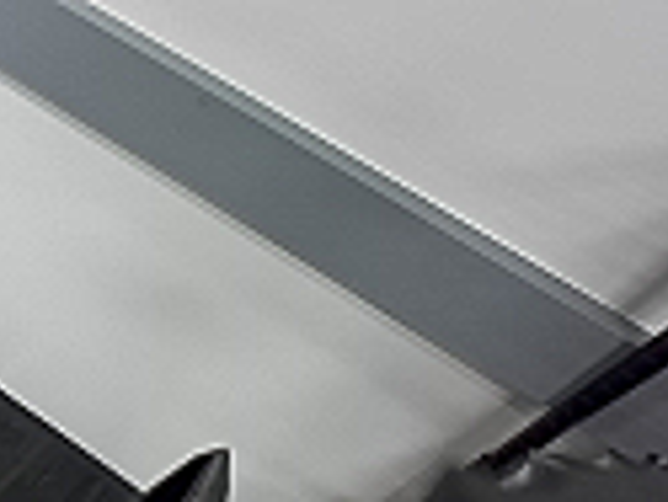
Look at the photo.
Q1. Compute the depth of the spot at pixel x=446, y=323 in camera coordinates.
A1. 51 centimetres

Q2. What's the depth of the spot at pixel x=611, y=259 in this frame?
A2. 46 centimetres

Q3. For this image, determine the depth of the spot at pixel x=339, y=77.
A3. 47 centimetres

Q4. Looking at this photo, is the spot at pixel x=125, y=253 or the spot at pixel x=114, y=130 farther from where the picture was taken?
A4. the spot at pixel x=125, y=253

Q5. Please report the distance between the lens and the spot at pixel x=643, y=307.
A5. 47 centimetres

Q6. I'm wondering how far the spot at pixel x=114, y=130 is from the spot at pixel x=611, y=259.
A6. 54 centimetres

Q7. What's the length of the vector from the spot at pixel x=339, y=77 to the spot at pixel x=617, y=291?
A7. 33 centimetres

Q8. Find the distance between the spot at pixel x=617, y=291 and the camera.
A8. 47 centimetres

